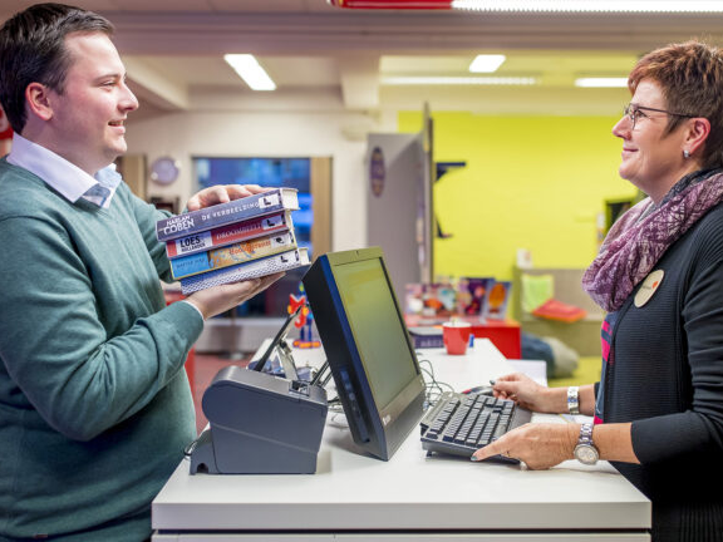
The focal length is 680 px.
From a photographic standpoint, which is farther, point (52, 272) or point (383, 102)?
point (383, 102)

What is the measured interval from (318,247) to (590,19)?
14.0 feet

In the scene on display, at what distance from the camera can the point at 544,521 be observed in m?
1.07

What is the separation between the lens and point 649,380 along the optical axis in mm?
1225

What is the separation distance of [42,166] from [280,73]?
6.57 metres

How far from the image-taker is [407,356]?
159 centimetres

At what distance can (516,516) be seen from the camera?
3.50 feet

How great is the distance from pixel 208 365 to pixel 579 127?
5.31 m

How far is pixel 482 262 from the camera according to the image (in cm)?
849

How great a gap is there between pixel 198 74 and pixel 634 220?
681 cm

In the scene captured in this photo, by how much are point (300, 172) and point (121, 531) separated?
7.99m

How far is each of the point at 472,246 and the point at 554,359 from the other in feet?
7.84

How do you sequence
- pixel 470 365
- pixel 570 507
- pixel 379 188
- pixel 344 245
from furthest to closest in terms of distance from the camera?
1. pixel 344 245
2. pixel 379 188
3. pixel 470 365
4. pixel 570 507

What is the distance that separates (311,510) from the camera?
3.51 ft

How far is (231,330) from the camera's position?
318 inches

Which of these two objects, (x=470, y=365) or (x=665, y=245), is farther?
(x=470, y=365)

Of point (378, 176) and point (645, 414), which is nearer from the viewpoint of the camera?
point (645, 414)

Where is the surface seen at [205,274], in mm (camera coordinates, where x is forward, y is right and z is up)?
(1277, -293, -6)

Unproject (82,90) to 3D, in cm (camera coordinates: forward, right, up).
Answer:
(120, -49, 32)

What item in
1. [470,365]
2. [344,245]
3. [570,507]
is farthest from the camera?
[344,245]

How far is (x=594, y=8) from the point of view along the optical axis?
380 centimetres

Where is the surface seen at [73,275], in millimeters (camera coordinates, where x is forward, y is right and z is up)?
(1106, -465, -7)

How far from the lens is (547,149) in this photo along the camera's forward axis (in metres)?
8.46
